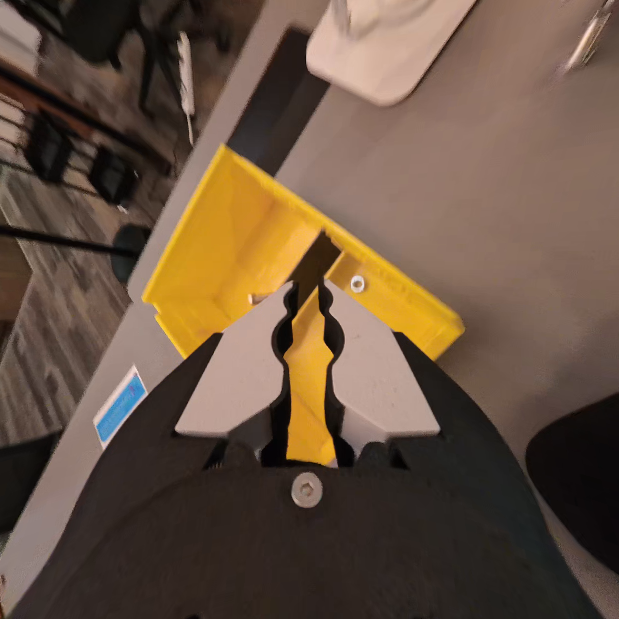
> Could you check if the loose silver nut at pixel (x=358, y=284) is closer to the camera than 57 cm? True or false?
true
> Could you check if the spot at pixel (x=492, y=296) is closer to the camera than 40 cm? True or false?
true
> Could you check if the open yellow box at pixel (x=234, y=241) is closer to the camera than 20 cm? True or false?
false
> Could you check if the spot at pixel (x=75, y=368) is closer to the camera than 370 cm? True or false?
true
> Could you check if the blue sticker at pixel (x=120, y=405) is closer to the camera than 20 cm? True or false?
false
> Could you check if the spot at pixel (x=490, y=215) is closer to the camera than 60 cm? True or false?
true
